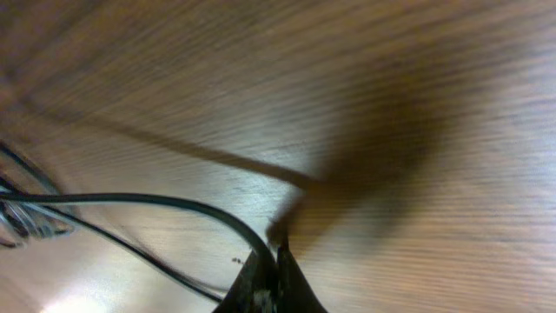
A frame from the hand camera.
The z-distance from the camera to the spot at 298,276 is 6.9 centimetres.
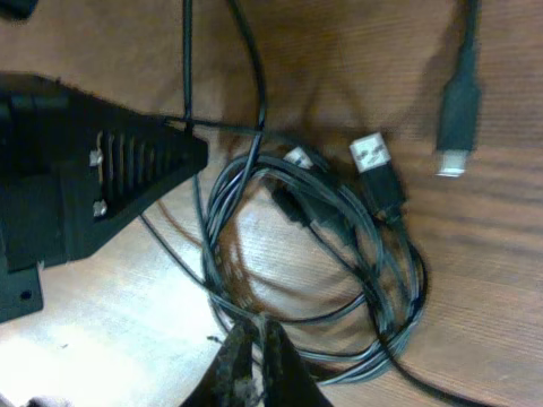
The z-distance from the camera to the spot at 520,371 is 14.3 centimetres.
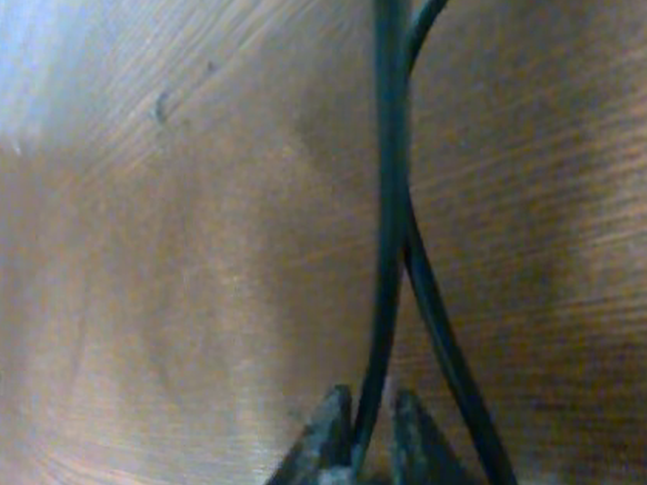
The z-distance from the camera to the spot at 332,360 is 12.8 centimetres.
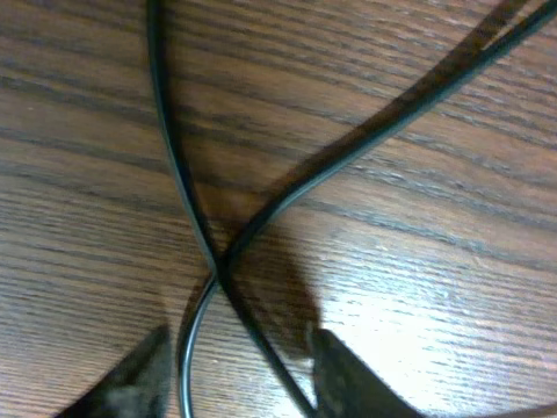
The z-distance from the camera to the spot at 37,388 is 9.5 centimetres.
